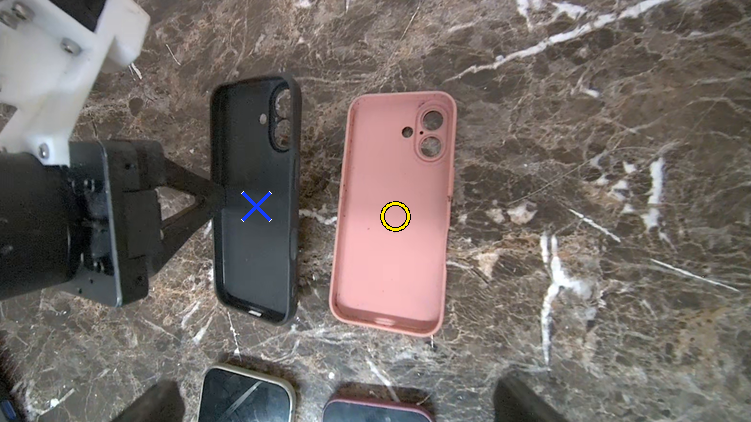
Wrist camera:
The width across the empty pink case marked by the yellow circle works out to 7.5 cm.
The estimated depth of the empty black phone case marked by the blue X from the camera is 22.2 cm.
